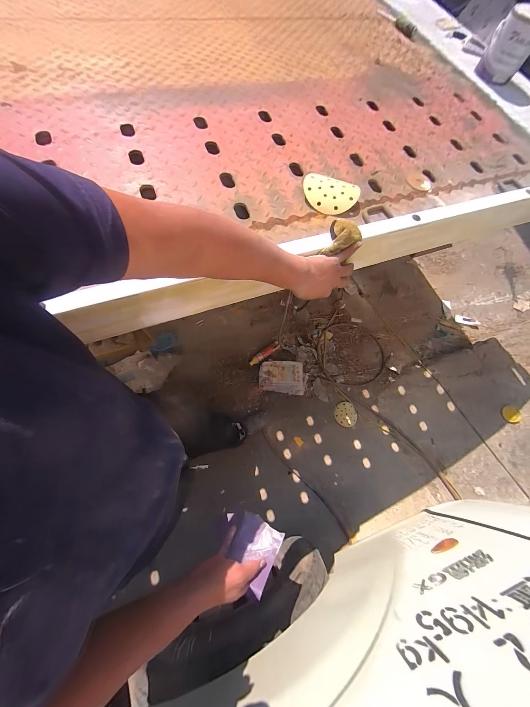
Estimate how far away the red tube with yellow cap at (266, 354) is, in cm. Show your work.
Edges: (249, 366), (278, 342)
Real size ≈ 24.1 cm
Size in pixels = √((278 − 249)² + (366 − 342)²) = 38 px
Focal length ≈ 240 px
Depth = focal length × real size ÷ size in pixels = 240 × 24.1 ÷ 38 = 152.2 cm
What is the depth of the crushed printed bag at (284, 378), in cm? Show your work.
Edges: (258, 378), (303, 378)
Real size ≈ 27.0 cm
Size in pixels = 303 − 258 = 45 px
Depth = focal length × real size ÷ size in pixels = 240 × 27.0 ÷ 45 = 144.0 cm
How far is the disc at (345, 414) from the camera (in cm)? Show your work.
Edges: (345, 400), (345, 428)
Real size ≈ 16.2 cm
Size in pixels = 428 − 400 = 28 px
Depth = focal length × real size ÷ size in pixels = 240 × 16.2 ÷ 28 = 138.9 cm
